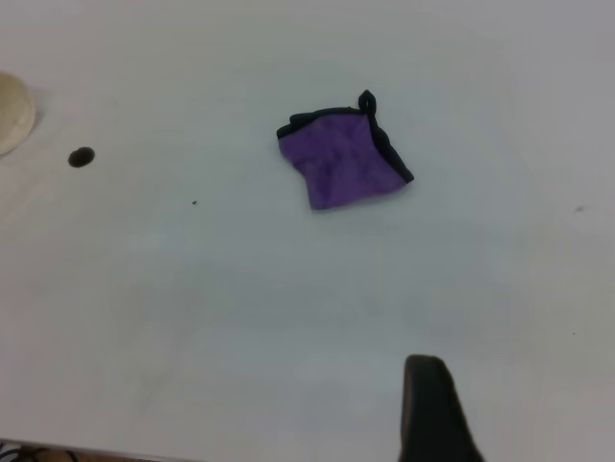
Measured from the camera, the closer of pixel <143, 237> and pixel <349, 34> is pixel <143, 237>.
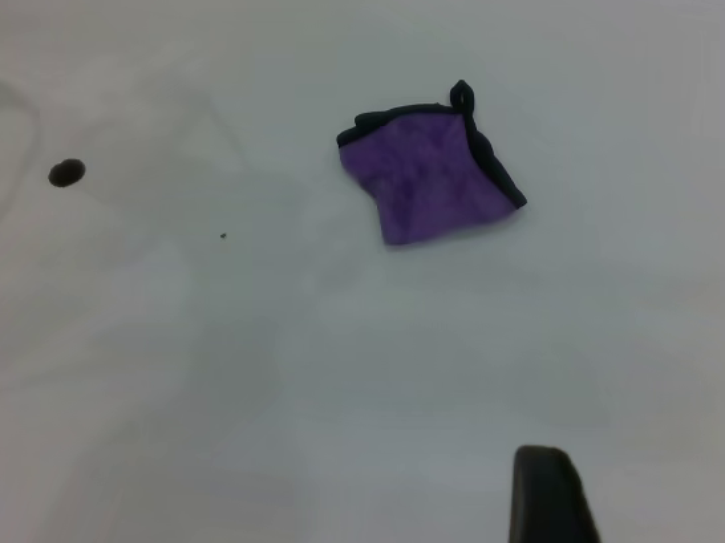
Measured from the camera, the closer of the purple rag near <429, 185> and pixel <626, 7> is the purple rag near <429, 185>.
